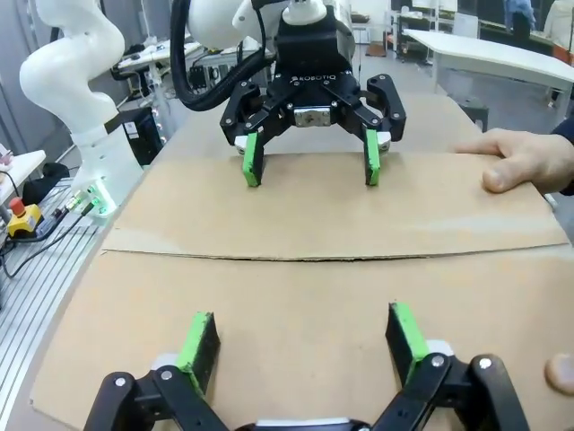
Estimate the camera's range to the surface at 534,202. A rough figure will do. approximately 209mm
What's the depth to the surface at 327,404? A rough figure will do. approximately 117mm
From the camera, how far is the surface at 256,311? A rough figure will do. approximately 154mm
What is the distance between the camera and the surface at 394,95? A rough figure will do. approximately 249mm
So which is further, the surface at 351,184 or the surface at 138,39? the surface at 138,39
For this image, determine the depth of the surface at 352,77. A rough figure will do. approximately 269mm
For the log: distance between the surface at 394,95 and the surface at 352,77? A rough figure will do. approximately 44mm
